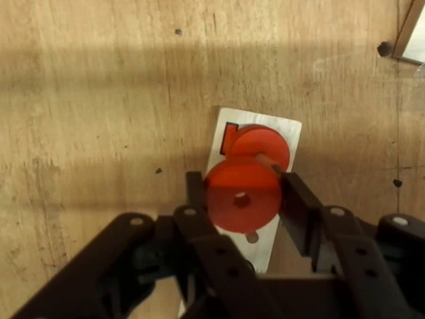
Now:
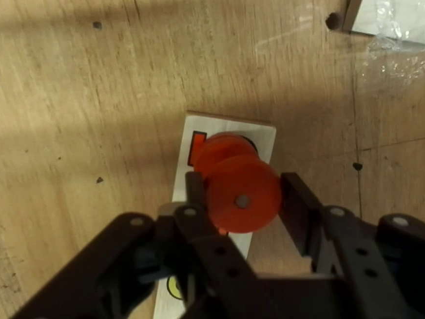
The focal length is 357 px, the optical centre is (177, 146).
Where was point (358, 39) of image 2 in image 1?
[406, 67]
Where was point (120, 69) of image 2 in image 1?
[192, 71]
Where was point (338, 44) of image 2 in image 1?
[386, 69]
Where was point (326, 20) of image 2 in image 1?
[378, 47]
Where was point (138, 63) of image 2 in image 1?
[209, 68]
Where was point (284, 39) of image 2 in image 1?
[340, 60]
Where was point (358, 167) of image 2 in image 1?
[398, 183]
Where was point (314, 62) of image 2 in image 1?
[364, 82]
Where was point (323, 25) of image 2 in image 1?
[375, 51]
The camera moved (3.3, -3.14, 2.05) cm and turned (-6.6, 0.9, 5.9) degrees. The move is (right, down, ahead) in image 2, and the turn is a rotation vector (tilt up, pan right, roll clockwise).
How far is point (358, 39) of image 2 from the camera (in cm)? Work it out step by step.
In image 1: (406, 67)
Lens distortion: small
Corrected for the turn = (406, 67) rotated by (6.6, -0.9, -5.9) degrees = (395, 0)
Parallax in y = 0 - 39 = -39 px
Pixels from centre = 0 - 146 = -146 px
Depth = (focal length * move down - pixels from centre * move ahead) / parallax = (357 * (-3.14) - (-146) * 2.05) / (-39) = (-1120.98 - (-299.3)) / (-39) = -821.68 / (-39) = 21.1 cm
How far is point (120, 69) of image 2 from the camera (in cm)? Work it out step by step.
In image 1: (192, 71)
Lens distortion: small
Corrected for the turn = (192, 71) rotated by (6.6, -0.9, -5.9) degrees = (177, 26)
Parallax in x = 177 - 120 = 57 px
Pixels from centre = 177 - 177 = 0 px
Depth = (focal length * move right - pixels from centre * move ahead) / parallax = (357 * 3.3 - 0 * 2.05) / 57 = (1178.1 - 0) / 57 = 1178.1 / 57 = 20.7 cm
